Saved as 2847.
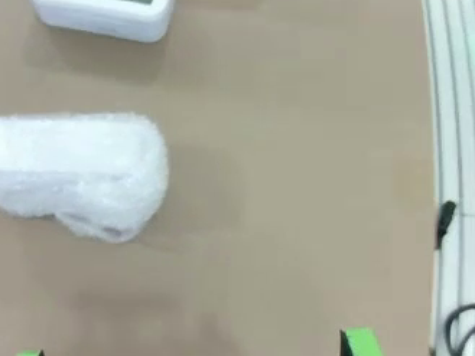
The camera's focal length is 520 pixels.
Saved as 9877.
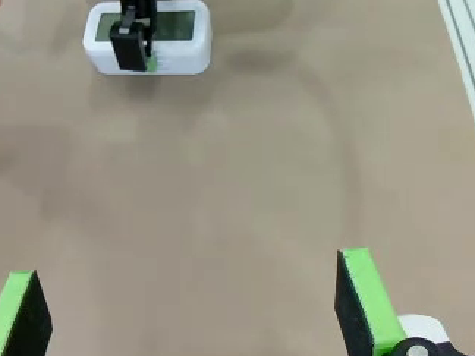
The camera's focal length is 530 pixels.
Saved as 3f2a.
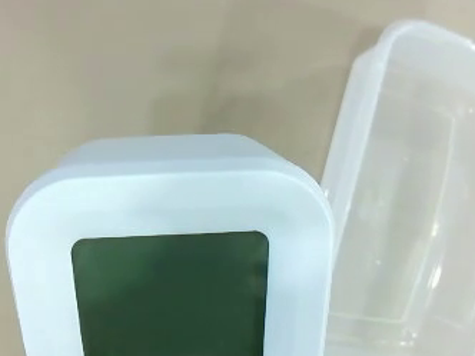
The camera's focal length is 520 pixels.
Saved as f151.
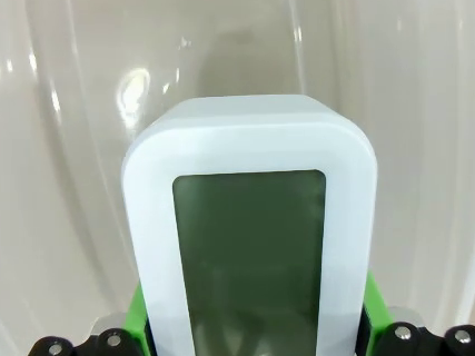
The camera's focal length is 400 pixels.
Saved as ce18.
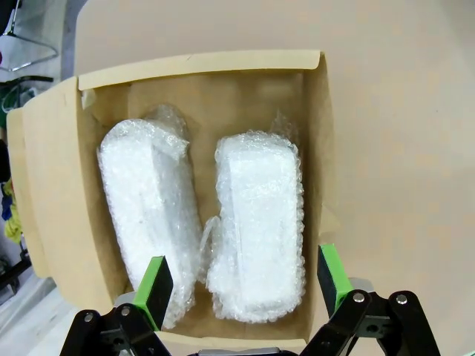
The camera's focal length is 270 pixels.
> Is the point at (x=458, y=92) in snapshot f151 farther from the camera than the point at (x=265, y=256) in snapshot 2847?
no
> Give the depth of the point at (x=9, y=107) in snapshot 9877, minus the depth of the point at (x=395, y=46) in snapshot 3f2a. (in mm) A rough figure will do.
166
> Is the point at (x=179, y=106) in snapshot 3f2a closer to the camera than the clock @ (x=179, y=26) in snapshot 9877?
yes
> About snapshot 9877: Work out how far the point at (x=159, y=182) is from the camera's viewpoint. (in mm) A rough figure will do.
538
